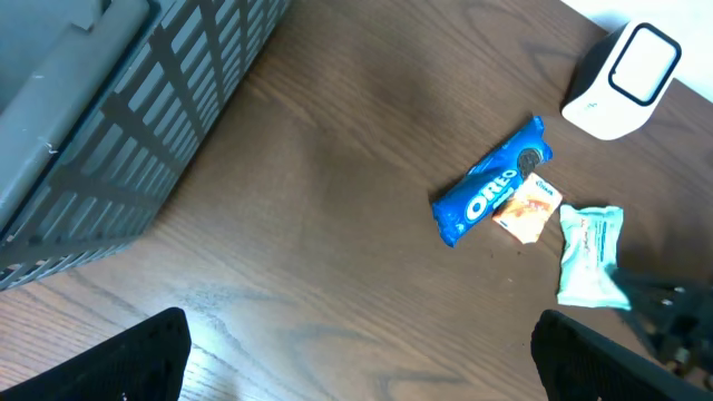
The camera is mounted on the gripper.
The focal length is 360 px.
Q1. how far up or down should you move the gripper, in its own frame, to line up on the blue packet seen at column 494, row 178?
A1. Down by 8.6 cm.

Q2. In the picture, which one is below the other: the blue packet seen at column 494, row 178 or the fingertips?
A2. The fingertips.

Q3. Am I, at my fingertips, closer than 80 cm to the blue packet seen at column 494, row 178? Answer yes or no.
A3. Yes.

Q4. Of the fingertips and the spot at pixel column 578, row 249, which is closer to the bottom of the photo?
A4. The fingertips.

